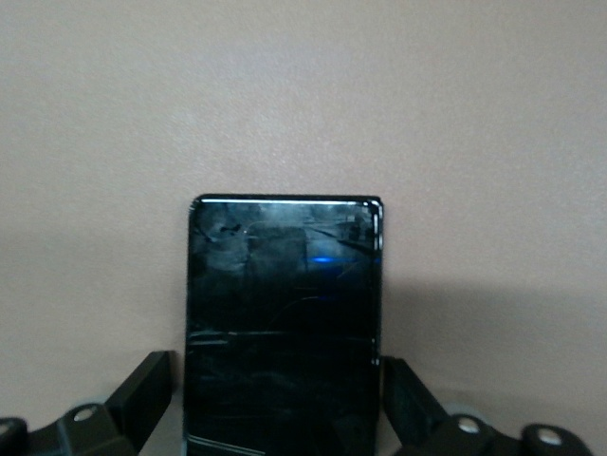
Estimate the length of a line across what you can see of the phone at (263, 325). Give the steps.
Real size: about 7.1 cm
Endpoints: (186, 324), (379, 327)
Size in pixels = sqrt((379 - 186)^2 + (327 - 324)^2) = 193 px
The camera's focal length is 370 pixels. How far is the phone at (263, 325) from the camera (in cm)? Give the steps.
Depth = focal length * real size / size in pixels = 370 * 7.1 / 193 = 13.6 cm
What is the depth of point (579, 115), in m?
0.14
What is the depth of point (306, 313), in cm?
13.4
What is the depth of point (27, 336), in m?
0.15
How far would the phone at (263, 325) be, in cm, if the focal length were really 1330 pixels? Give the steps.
Depth = focal length * real size / size in pixels = 1330 * 7.1 / 193 = 48.9 cm
